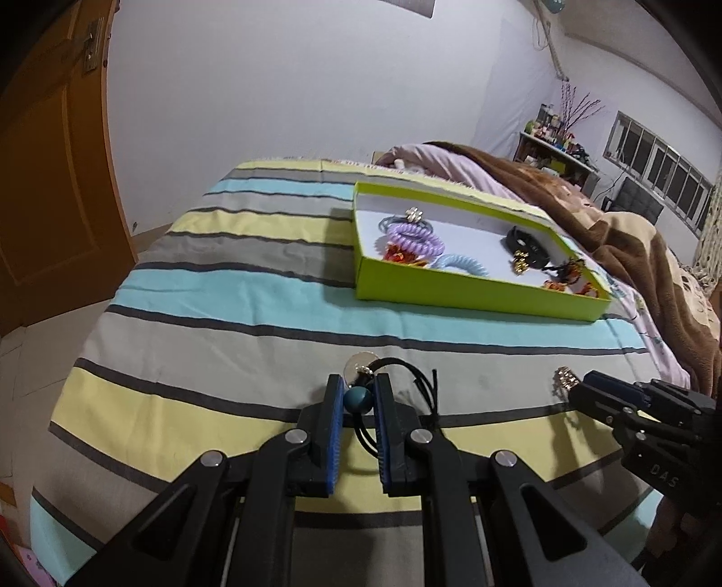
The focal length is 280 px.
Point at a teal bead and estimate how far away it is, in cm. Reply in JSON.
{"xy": [357, 400], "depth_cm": 10.9}
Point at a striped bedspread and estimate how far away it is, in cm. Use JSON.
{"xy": [231, 323], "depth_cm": 16.2}
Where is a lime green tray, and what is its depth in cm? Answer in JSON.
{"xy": [382, 280], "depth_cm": 18.1}
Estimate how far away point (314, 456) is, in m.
0.069
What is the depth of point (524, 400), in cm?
15.2
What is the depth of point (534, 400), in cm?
15.3
